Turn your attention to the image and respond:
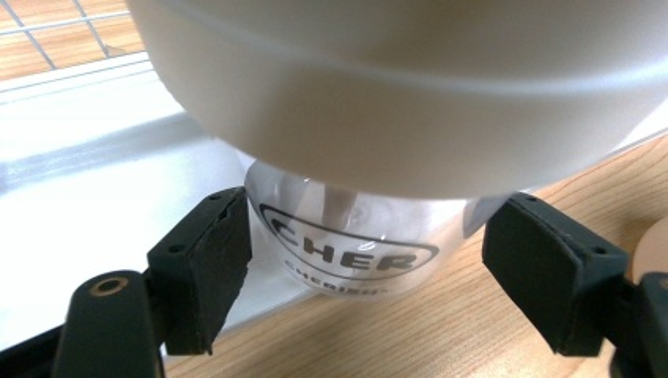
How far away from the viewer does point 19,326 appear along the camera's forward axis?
0.109 metres

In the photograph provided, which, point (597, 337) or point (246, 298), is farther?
point (246, 298)

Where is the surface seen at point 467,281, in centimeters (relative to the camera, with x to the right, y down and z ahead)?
(5.5, 3.8, 13.9)

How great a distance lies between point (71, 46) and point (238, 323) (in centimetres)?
19.6

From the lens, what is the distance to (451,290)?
5.38 inches

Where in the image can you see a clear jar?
(347, 243)

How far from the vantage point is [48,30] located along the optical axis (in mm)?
204

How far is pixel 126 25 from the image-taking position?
0.688 ft

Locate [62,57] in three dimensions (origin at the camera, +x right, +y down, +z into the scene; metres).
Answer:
(-0.154, -0.075, 0.193)

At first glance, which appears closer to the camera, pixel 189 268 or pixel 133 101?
pixel 189 268

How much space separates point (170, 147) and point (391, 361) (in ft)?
0.406

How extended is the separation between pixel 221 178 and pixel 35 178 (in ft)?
0.245

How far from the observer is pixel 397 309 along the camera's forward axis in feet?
0.433

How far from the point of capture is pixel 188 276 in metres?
0.066

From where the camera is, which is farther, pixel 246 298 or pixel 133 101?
pixel 133 101

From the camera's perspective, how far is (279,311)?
0.424 feet

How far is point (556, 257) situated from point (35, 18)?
296 millimetres

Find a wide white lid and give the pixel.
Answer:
[394, 77]

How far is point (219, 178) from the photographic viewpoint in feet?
0.458
